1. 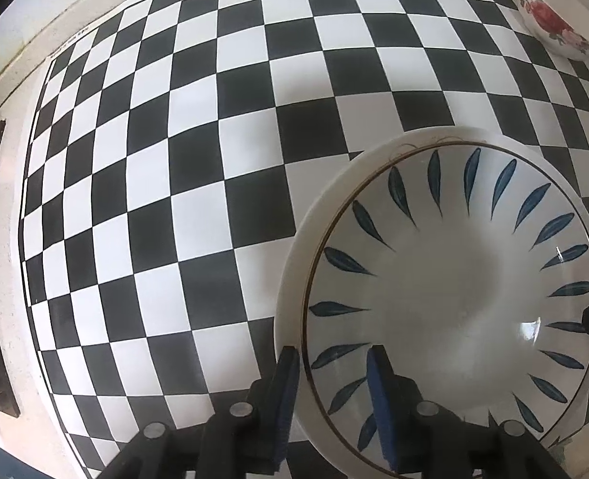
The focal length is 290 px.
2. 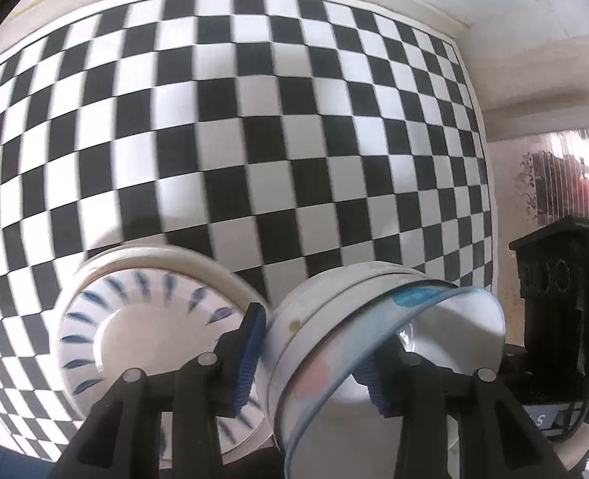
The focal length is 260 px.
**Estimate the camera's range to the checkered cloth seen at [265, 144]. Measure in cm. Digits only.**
22.0

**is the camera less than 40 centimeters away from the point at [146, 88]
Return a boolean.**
True

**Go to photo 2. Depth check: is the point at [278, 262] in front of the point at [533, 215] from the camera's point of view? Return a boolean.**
True

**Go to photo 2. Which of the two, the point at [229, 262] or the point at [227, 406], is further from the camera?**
point at [229, 262]

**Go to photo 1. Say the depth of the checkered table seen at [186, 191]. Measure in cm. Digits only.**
19.1

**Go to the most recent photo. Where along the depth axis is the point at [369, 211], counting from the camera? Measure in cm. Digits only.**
26.2

